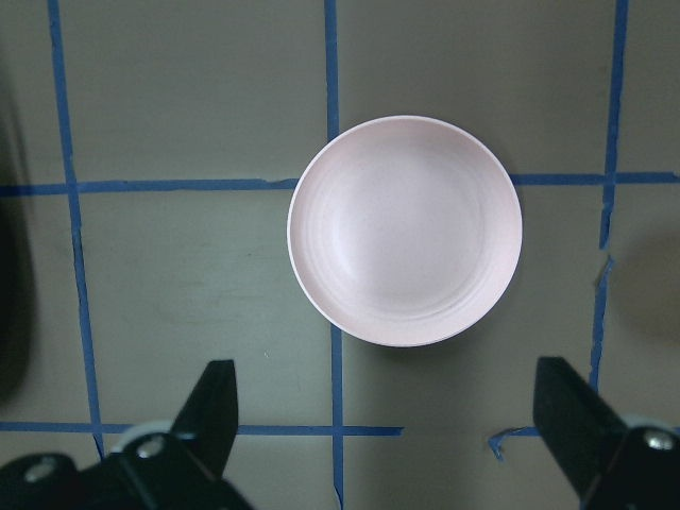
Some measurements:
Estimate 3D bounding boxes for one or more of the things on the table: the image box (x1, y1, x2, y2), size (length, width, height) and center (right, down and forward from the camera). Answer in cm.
light pink plate: [288, 116, 522, 346]; [19.4, 19.2, 2.4]; [5.4, -1.8, 43.6] cm

